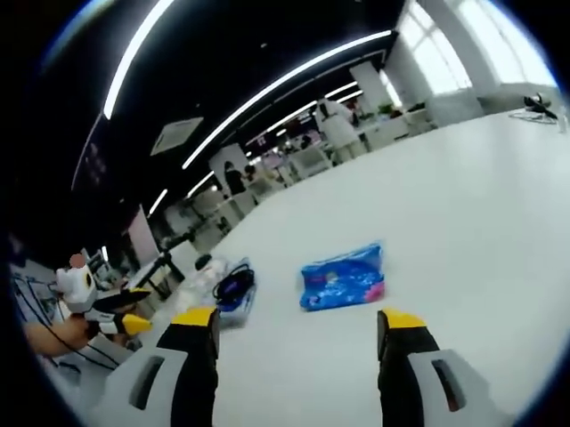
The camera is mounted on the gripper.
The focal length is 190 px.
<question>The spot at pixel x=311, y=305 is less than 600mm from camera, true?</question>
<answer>Yes</answer>
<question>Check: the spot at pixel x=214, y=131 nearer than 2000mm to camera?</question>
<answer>No</answer>
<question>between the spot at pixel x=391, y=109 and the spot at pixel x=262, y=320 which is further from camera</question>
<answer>spot at pixel x=391, y=109</answer>
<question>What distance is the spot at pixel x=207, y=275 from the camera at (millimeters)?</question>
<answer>462</answer>
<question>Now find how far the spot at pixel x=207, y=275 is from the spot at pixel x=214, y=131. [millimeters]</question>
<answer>4348</answer>
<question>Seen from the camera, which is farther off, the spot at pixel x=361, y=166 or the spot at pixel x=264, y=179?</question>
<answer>spot at pixel x=264, y=179</answer>
